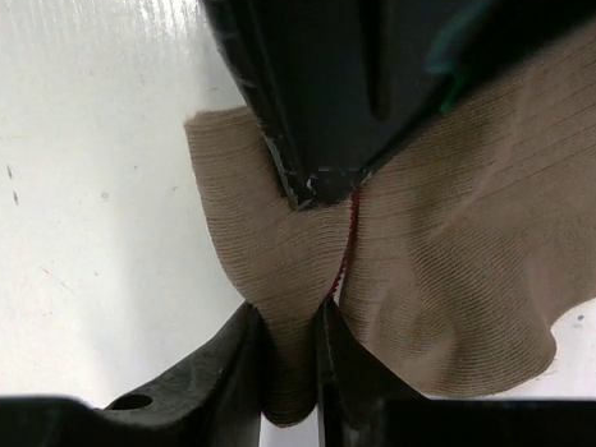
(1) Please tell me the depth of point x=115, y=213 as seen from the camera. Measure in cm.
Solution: Roughly 15.4 cm.
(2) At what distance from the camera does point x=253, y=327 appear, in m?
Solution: Roughly 0.118 m.
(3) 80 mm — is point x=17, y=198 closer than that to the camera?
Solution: No.
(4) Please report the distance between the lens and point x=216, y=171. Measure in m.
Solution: Roughly 0.124 m.
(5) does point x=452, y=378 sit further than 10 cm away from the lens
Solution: Yes.
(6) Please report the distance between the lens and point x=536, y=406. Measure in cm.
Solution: Roughly 3.3 cm.
